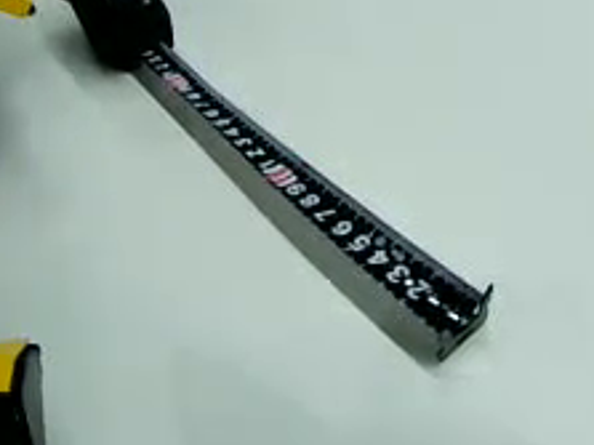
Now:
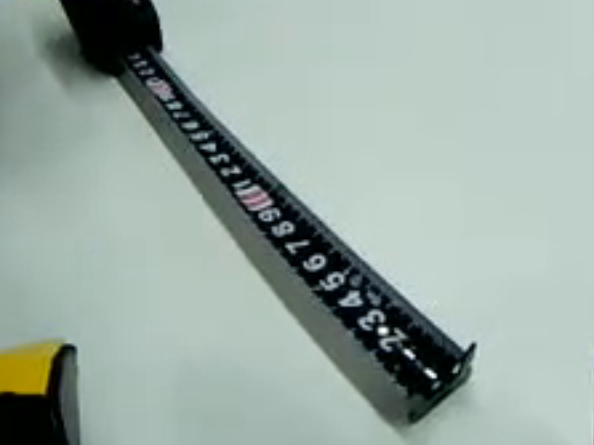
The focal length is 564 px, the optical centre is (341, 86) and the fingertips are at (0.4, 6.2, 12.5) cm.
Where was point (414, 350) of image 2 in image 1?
[437, 297]
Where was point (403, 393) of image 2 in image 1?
[432, 332]
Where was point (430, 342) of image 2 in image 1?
[452, 289]
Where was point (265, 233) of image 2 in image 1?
[293, 204]
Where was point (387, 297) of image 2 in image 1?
[410, 253]
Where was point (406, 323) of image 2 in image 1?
[428, 274]
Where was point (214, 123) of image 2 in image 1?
[233, 111]
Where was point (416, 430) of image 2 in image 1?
[443, 366]
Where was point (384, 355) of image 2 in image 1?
[412, 302]
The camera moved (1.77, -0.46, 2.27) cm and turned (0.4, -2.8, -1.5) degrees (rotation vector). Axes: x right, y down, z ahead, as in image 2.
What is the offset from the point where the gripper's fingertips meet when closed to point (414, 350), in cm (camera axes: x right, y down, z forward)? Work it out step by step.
Same point in image 1: (437, 297)
Lens distortion: noticeable, but triangulation still works here
With the camera's turn undone = (437, 297) rotated by (-0.4, 2.8, 1.5) degrees = (460, 306)
Parallax in x = 460 − 414 = 46 px
Pixels from centre = 460 − 341 = 119 px
Depth = (focal length × move right − pixels from centre × move ahead) ÷ parallax = (564 × 1.77 − 119 × 2.27) ÷ 46 = (998.28 − 270.13) ÷ 46 = 728.15 ÷ 46 = 15.8 cm
Right of the camera ≈ 2.2 cm
Down from the camera ≈ 8.1 cm
Offset = (right, down, depth) − fingertips = (2.2, 8.1, 15.8) − (0.4, 6.2, 12.5) = (1.8, 1.9, 3.3) cm
Is that point where the fingertips would close? no
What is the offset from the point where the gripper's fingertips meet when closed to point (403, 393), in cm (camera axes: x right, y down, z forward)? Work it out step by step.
Same point in image 1: (432, 332)
Lens distortion: noticeable, but triangulation still works here
With the camera's turn undone = (432, 332) rotated by (-0.4, 2.8, 1.5) degrees = (454, 342)
Parallax in x = 454 − 403 = 51 px
Pixels from centre = 454 − 341 = 113 px
Depth = (focal length × move right − pixels from centre × move ahead) ÷ parallax = (564 × 1.77 − 113 × 2.27) ÷ 51 = (998.28 − 256.51) ÷ 51 = 741.77 ÷ 51 = 14.5 cm
Right of the camera ≈ 1.8 cm
Down from the camera ≈ 8.9 cm
Offset = (right, down, depth) − fingertips = (1.8, 8.9, 14.5) − (0.4, 6.2, 12.5) = (1.4, 2.7, 2.0) cm
Is that point where the fingertips would close? no
